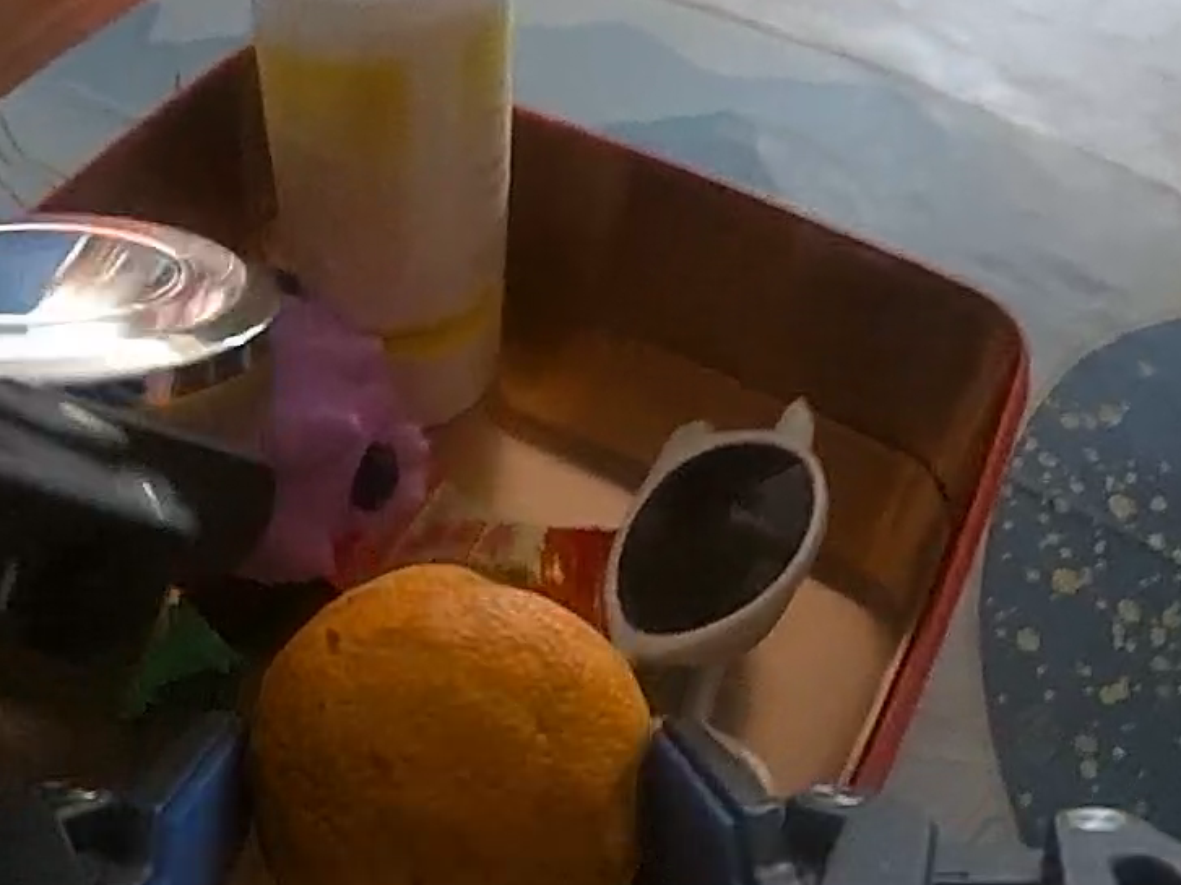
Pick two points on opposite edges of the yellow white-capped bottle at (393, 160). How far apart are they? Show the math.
Real size ≈ 4.3 cm
Opposite edges: (271, 159), (508, 161)
Apparent size = √((508 - 271)² + (161 - 159)²) = 237 px
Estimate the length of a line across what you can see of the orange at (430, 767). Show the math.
Real size ≈ 4.0 cm
Opposite edges: (251, 752), (636, 786)
Apparent size = √((636 - 251)² + (786 - 752)²) = 386 px
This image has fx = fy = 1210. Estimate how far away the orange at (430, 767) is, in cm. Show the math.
Distance = focal length × real size / apparent size = 1210 × 4.0 / 386 = 12.5 cm
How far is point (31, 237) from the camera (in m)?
0.16
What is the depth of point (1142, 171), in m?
0.34
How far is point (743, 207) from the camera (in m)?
0.23
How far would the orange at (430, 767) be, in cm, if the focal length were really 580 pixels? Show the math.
Distance = focal length × real size / apparent size = 580 × 4.0 / 386 = 6.0 cm
